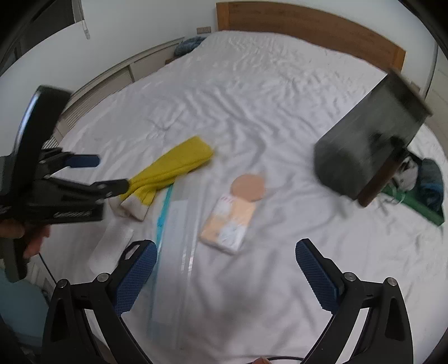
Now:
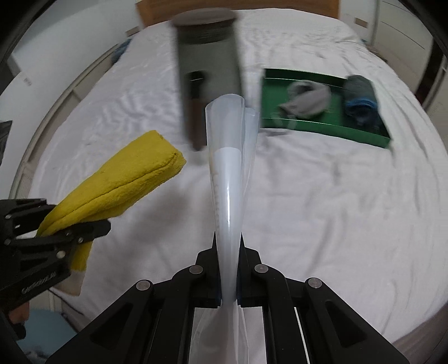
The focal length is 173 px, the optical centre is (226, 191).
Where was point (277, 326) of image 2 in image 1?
on the gripper
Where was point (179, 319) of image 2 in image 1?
on the gripper
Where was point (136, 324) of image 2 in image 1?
on the gripper
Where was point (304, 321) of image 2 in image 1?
on the gripper
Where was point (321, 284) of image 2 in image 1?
on the gripper
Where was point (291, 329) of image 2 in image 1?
on the gripper
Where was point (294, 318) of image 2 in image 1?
on the gripper
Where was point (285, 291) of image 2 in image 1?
on the gripper
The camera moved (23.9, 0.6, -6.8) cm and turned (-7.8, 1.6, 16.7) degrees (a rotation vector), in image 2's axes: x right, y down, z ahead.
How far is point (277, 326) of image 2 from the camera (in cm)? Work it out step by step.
In image 1: it moves with the camera, so can't triangulate
Depth by eye ~ 4.2 cm
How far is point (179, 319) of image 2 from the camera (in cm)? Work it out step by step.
In image 1: it moves with the camera, so can't triangulate
Depth by eye ~ 4.5 cm
